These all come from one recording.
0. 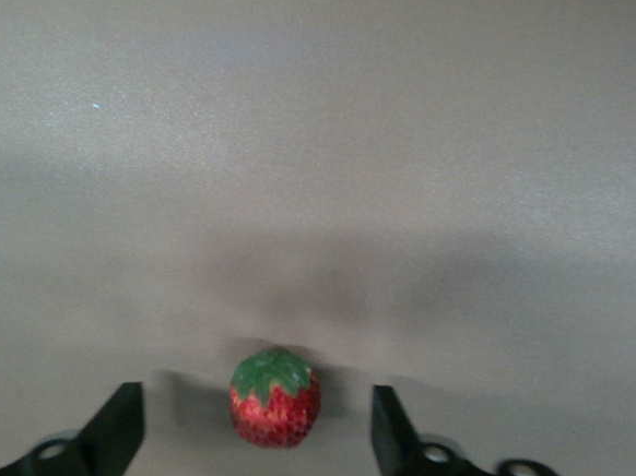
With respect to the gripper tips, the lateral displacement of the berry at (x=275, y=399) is 6 millimetres to the right.
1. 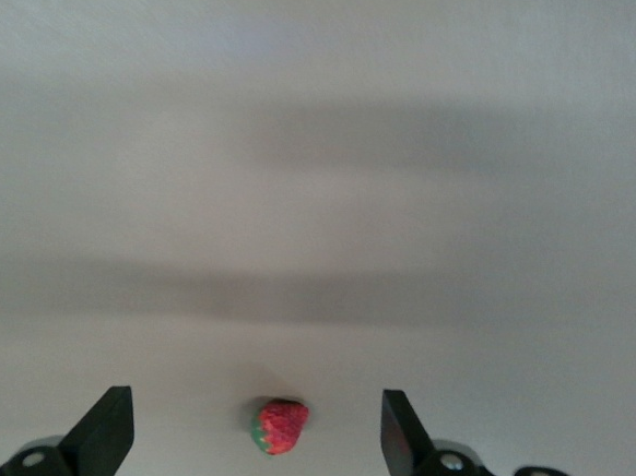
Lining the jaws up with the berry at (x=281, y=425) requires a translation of 7 millimetres to the right and 67 millimetres down.
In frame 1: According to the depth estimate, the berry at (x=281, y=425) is 266 millimetres from the camera.
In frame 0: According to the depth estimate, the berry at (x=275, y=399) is 138 millimetres from the camera.
